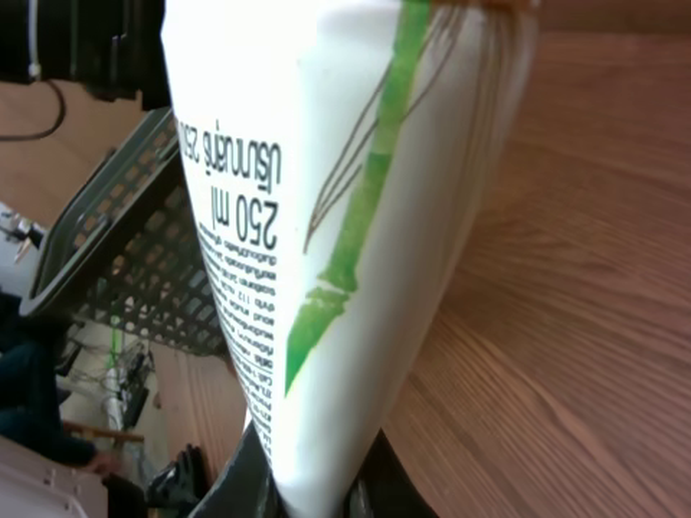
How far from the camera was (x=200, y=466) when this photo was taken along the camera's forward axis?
60.2cm

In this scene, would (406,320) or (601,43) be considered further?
(601,43)

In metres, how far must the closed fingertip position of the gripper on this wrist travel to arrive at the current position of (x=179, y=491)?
0.55

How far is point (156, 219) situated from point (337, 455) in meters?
0.51

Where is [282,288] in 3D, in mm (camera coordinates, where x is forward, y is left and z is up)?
(65, 9, -4)

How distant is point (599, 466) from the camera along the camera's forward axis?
1.136 feet

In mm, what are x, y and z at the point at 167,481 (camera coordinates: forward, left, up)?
(548, 215, -268)

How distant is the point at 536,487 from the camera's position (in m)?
0.36

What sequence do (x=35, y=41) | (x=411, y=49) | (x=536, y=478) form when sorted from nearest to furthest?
(x=411, y=49)
(x=35, y=41)
(x=536, y=478)

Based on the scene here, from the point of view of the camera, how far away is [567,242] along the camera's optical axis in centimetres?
46.2

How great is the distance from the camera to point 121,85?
0.24 meters

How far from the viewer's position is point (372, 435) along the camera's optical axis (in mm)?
75

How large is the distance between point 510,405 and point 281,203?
0.40 meters

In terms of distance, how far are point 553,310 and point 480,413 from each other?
11.4cm

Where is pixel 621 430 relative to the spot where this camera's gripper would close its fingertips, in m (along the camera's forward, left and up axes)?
(0.256, -0.206, -0.090)

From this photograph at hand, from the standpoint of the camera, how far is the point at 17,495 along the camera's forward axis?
0.36m

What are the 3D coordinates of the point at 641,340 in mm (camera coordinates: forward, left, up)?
(376, -228, -63)

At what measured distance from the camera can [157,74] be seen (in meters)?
0.24

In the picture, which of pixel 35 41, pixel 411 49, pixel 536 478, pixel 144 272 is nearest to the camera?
pixel 411 49

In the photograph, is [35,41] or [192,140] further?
[35,41]

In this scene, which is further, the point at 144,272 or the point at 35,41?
the point at 144,272

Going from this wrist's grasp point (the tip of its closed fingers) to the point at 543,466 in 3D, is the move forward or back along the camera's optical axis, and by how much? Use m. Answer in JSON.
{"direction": "forward", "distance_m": 0.273}

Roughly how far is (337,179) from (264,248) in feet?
0.04

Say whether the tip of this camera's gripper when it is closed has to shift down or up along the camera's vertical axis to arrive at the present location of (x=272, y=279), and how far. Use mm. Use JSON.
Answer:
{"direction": "up", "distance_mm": 32}

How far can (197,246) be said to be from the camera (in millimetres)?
569

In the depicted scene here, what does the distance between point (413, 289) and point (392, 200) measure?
1.4cm
